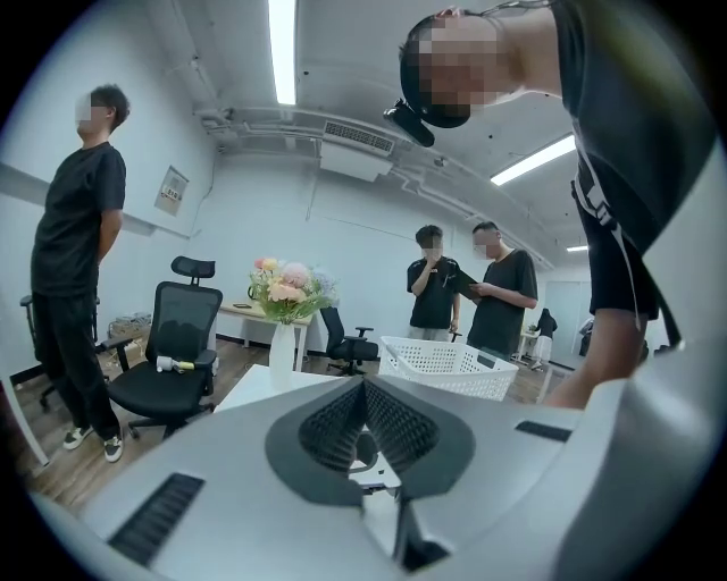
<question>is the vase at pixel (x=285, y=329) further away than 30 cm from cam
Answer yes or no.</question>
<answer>Yes</answer>
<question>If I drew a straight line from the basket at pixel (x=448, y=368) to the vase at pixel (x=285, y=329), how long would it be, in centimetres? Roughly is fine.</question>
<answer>59 cm</answer>
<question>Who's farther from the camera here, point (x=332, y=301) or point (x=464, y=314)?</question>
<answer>Point (x=464, y=314)</answer>
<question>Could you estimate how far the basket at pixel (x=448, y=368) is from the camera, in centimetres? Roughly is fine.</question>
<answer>58 cm</answer>
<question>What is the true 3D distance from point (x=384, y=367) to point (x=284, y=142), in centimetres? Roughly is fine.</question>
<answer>345 cm</answer>
